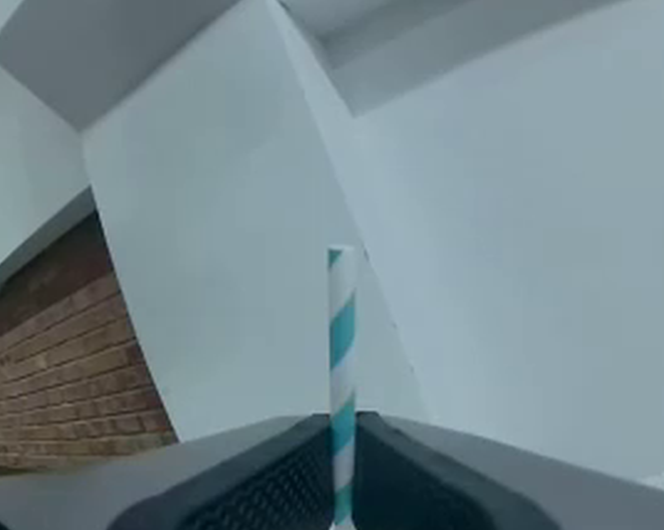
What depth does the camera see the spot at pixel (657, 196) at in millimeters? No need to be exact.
420 mm

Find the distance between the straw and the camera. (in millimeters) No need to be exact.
108 mm

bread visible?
No

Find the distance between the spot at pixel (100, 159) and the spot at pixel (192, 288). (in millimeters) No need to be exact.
276 mm

